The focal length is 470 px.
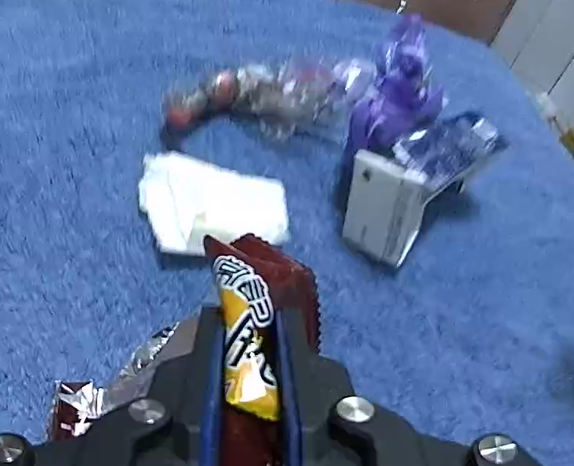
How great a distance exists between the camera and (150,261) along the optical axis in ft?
0.673

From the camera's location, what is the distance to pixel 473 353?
231 millimetres

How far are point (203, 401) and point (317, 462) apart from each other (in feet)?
0.083

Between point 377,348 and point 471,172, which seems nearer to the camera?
point 377,348

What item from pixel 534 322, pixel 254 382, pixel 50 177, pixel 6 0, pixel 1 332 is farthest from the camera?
pixel 6 0

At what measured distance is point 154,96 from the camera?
27.6cm

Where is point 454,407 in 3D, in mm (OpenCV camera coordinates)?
(83, 86, 207)

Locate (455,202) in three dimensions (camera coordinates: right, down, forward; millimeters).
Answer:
(117, -20, 308)

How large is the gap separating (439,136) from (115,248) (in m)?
0.195

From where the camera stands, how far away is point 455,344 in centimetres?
23.2

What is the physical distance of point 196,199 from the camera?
217 millimetres

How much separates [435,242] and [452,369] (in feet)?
0.275

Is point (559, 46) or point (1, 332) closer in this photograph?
point (1, 332)

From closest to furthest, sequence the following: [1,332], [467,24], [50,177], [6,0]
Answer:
[1,332] < [50,177] < [6,0] < [467,24]

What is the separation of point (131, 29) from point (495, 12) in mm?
1156

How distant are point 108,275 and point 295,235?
9.8 centimetres

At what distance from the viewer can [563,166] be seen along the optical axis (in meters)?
0.411

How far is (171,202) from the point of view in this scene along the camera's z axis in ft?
0.706

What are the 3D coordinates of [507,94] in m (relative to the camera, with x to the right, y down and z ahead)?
(0.251, -0.150, 0.465)

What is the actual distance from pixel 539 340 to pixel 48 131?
0.315 metres

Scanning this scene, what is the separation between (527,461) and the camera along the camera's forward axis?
0.067 m

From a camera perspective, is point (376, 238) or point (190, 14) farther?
point (190, 14)

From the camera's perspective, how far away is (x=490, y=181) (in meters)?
0.340
